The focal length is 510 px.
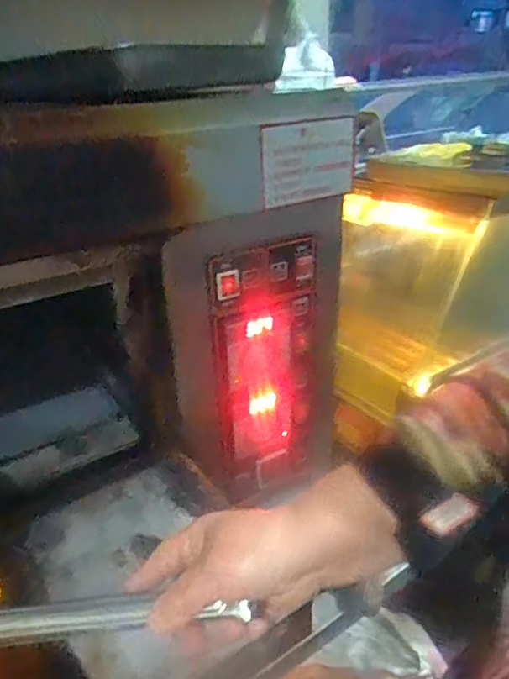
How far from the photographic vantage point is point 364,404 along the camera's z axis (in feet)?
2.884

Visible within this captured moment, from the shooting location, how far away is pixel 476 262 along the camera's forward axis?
2.795 ft

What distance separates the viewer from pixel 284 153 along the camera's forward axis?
21.53 inches

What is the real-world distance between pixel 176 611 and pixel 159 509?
24.3 cm

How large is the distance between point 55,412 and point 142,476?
177mm

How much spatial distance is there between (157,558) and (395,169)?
617 millimetres

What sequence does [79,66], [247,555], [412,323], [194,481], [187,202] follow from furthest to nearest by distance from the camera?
[412,323] > [194,481] > [187,202] > [79,66] > [247,555]

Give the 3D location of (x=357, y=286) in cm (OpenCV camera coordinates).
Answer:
(20.2, -10.5, 99.0)

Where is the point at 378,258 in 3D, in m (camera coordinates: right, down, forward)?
(0.223, -0.146, 0.907)

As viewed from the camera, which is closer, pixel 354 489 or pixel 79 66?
pixel 354 489

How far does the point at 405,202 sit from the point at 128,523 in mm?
609

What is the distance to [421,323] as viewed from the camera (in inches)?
40.24

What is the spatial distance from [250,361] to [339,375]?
0.909ft

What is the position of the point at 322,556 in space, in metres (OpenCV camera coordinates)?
(0.042, 0.133, 0.310)

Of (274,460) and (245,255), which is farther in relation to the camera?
(274,460)

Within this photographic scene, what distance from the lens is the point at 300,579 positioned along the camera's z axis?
12.26 inches

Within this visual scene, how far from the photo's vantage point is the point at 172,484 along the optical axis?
60.2cm

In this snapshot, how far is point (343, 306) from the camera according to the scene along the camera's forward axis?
1.046 m

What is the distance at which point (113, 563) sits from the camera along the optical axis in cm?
48.7

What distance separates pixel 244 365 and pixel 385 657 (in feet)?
2.362

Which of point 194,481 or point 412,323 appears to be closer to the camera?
point 194,481

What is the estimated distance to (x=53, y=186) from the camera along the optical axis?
46.3cm

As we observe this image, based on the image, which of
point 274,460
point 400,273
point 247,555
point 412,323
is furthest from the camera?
point 412,323
